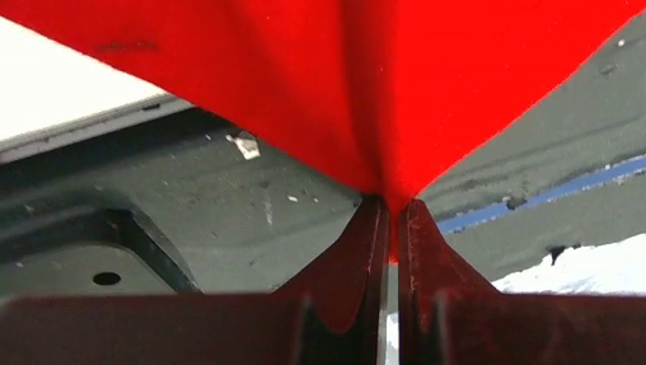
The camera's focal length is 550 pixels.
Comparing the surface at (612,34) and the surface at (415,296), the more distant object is the surface at (612,34).
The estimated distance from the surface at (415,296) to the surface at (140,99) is 2.8 inches.
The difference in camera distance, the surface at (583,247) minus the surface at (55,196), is 2.3 inches.
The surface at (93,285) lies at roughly 5.8 inches from the camera.
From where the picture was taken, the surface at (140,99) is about 4.6 inches away.
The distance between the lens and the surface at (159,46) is 4.2 inches.
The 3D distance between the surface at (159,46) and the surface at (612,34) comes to 4.0 inches.
